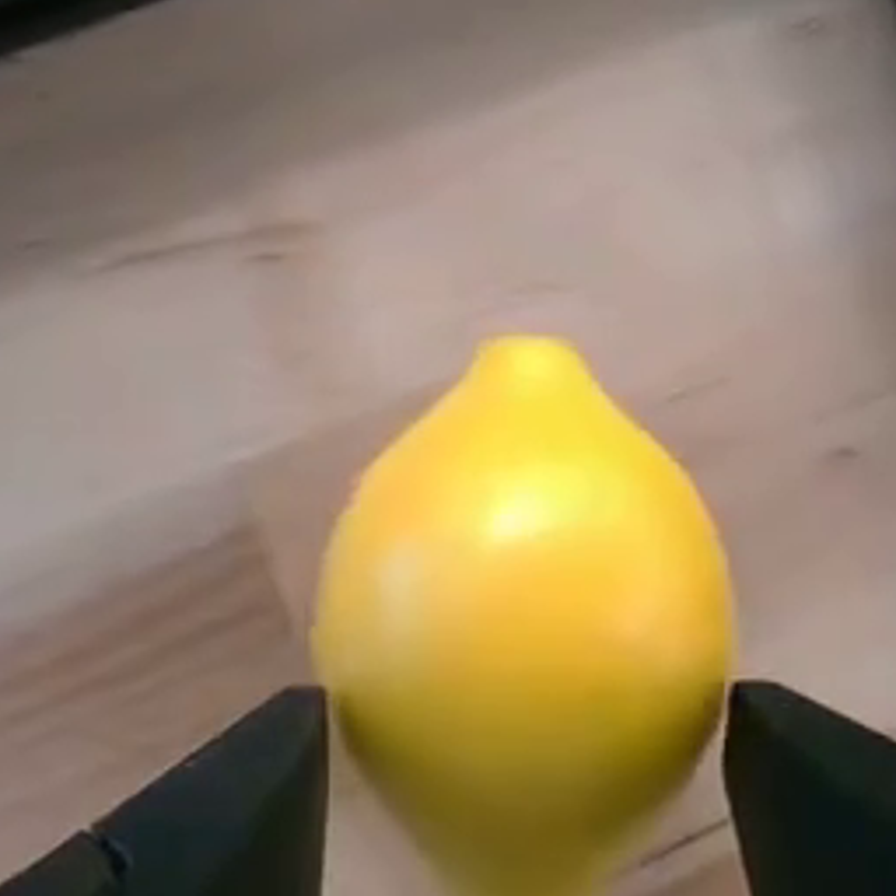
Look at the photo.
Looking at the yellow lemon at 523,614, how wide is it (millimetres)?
It measures about 44 millimetres.
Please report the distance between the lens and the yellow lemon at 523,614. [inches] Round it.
The yellow lemon at 523,614 sits about 4 inches away.
